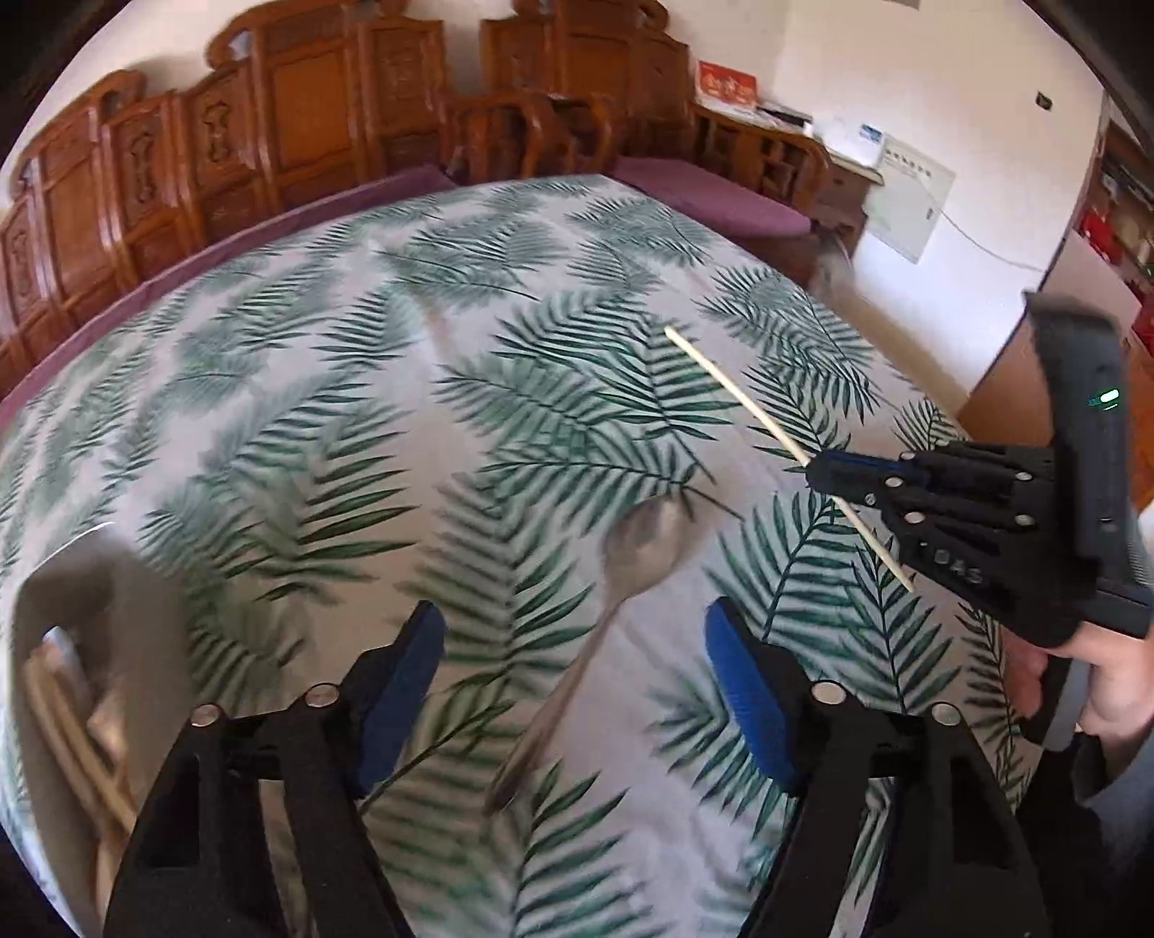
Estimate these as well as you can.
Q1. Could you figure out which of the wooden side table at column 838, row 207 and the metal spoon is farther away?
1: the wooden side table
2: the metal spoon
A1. 1

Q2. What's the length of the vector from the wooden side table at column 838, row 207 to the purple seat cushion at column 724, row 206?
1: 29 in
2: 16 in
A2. 1

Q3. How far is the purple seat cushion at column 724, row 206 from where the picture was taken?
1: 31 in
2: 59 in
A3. 1

